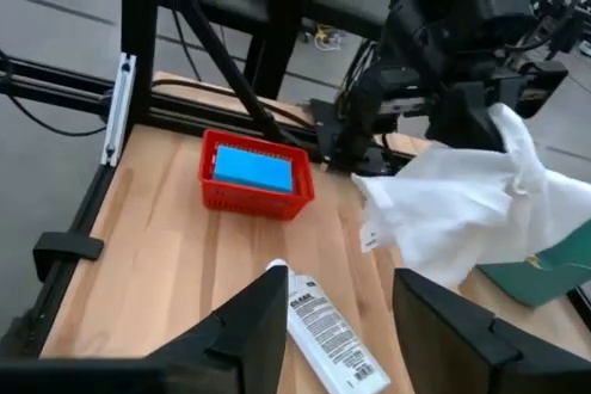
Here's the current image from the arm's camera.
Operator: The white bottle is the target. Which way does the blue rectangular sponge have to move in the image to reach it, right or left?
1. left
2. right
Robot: 2.
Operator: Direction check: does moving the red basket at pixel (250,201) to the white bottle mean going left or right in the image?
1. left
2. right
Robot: 2.
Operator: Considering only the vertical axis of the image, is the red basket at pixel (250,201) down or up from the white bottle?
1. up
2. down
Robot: 1.
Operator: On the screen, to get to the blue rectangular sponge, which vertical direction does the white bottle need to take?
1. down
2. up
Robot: 2.
